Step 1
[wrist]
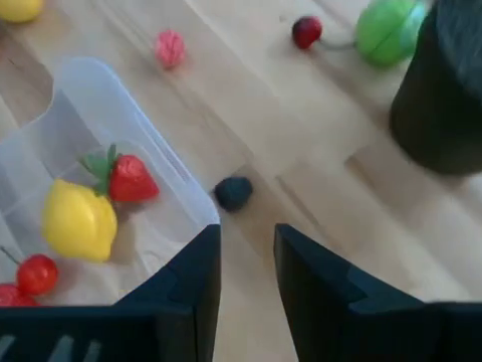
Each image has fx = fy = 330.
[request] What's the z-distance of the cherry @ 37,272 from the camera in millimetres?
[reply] 203
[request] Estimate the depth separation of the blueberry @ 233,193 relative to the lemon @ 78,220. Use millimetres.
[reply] 37
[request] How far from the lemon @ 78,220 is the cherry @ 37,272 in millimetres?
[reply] 51
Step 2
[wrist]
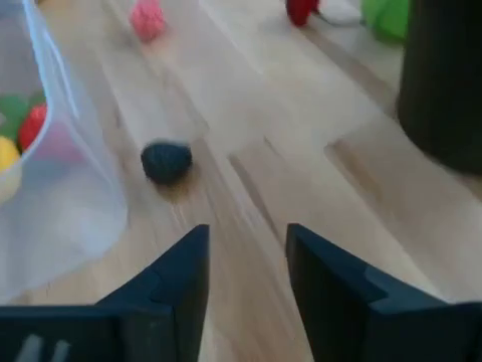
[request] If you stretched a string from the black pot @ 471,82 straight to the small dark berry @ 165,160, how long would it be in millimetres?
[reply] 139
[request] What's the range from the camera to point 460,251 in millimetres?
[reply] 152
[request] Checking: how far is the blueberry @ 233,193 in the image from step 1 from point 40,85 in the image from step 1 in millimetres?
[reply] 194
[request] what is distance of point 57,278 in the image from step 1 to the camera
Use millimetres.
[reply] 215
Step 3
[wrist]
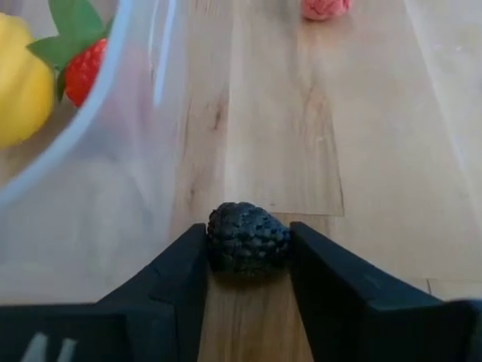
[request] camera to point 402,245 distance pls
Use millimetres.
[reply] 118
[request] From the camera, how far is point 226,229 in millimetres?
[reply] 99
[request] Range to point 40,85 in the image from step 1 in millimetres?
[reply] 269
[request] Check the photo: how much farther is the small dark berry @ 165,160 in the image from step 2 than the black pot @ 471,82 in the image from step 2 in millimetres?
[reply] 39
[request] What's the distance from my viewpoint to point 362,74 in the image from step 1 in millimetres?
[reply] 278
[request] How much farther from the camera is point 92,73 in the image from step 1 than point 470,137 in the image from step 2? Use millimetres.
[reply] 122
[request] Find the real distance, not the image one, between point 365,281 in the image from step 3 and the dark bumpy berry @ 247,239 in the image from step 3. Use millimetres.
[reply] 37
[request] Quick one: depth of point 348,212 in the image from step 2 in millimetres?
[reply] 166
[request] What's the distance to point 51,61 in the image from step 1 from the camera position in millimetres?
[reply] 277
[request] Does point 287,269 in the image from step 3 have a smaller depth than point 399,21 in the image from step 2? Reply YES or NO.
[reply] YES
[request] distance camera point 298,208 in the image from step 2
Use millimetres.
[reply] 169
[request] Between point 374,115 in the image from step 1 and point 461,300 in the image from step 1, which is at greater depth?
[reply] point 374,115 in the image from step 1
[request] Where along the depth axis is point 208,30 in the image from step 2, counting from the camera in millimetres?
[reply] 248
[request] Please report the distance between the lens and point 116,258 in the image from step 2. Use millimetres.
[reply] 164
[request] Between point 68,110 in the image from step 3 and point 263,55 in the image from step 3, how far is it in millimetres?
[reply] 92
